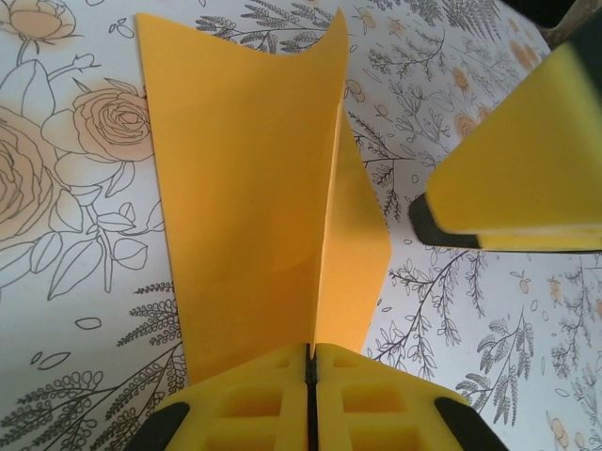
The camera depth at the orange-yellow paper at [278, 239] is 12.8 cm.
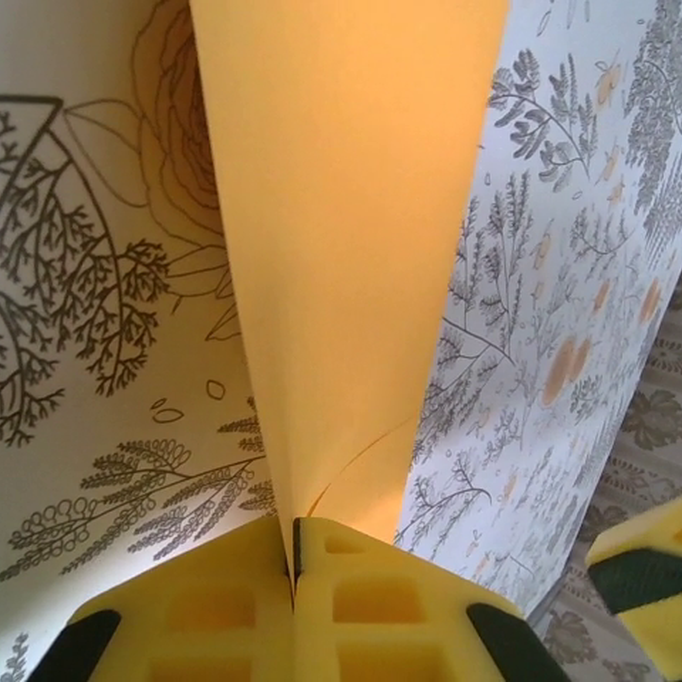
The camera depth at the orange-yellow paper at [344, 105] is 9.3 cm.
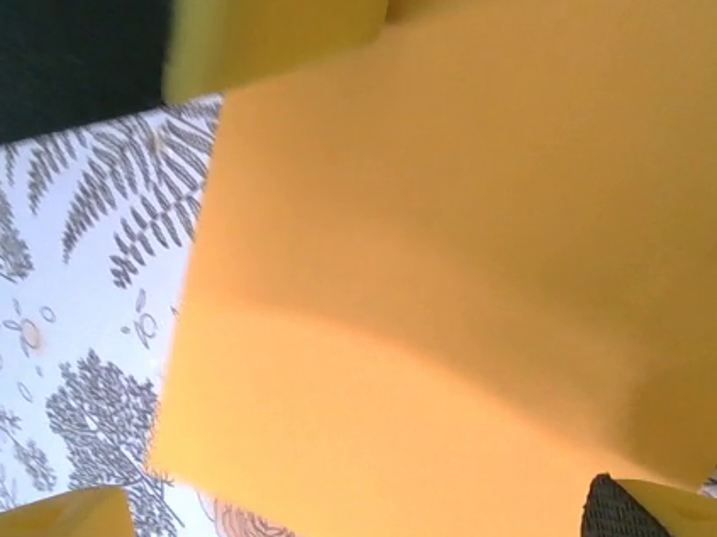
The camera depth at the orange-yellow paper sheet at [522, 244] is 10.9 cm.
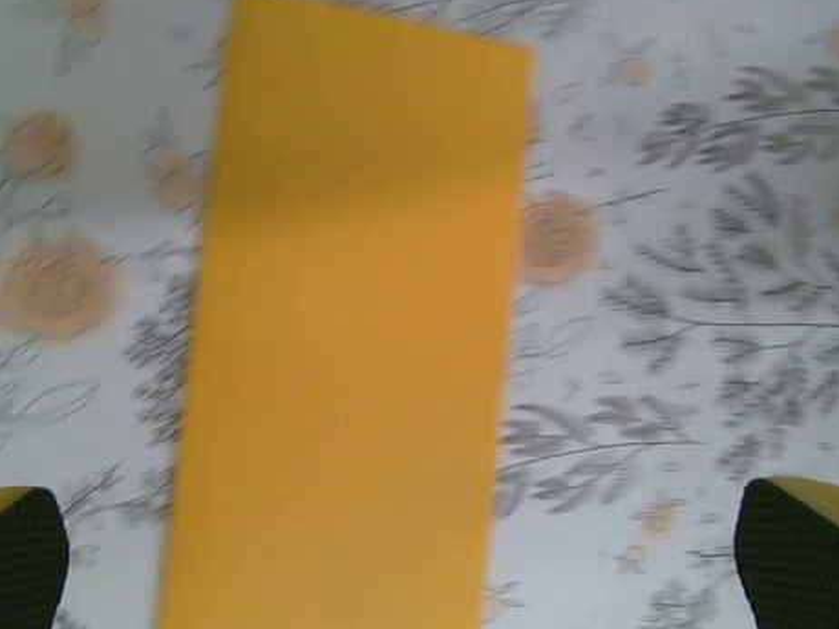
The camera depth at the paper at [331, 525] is 20.8 cm.
